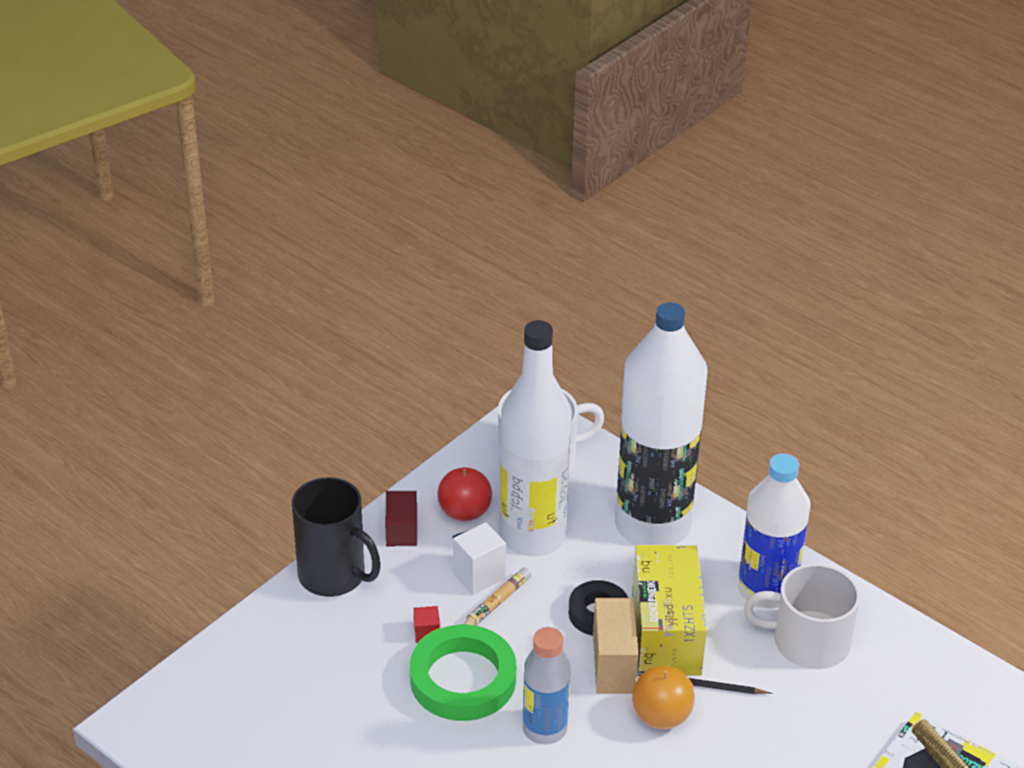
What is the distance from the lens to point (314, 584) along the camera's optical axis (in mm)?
2216

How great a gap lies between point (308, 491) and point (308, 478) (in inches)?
40.61

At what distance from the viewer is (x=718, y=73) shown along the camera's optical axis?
13.031ft

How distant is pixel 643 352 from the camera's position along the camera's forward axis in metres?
2.138

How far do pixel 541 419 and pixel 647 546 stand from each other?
0.184 meters

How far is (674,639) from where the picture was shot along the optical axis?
6.913 ft

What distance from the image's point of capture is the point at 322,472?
3243 mm

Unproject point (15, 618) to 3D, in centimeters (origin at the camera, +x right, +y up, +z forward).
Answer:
(-73.7, -34.8, 300.1)

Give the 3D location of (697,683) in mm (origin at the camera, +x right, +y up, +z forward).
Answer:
(195, -315, 2130)

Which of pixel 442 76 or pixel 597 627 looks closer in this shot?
pixel 597 627

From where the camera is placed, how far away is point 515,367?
3442mm

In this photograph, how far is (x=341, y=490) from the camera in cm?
221.3

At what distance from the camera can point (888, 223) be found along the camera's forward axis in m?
3.763

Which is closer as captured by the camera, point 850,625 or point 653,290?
point 850,625

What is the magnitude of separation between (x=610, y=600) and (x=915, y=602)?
3.424 feet

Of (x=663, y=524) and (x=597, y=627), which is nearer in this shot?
(x=597, y=627)

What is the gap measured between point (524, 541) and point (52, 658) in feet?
3.253
